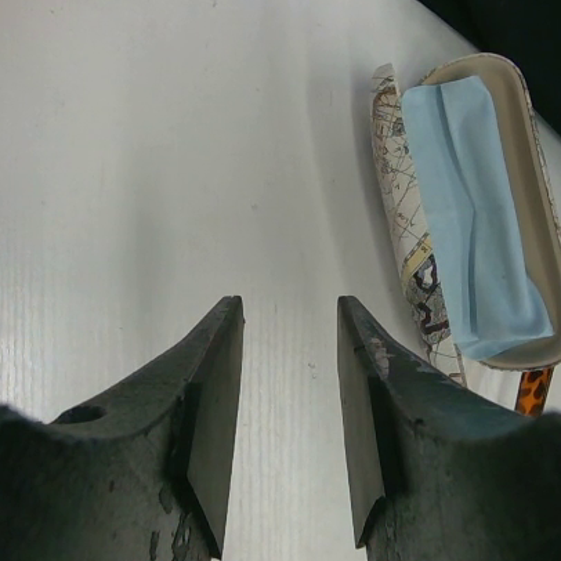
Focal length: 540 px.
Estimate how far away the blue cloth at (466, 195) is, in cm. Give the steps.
True size ≈ 13.6 cm
Endpoints: (437, 86), (507, 349)
Size in the image = √((507 - 437)² + (349 - 86)²) = 272 px
Distance from the camera = focal length × true size / size in the image = 540 × 13.6 / 272 = 27.0 cm
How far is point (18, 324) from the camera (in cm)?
21.8
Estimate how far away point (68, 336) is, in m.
0.224
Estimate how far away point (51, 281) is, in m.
0.223
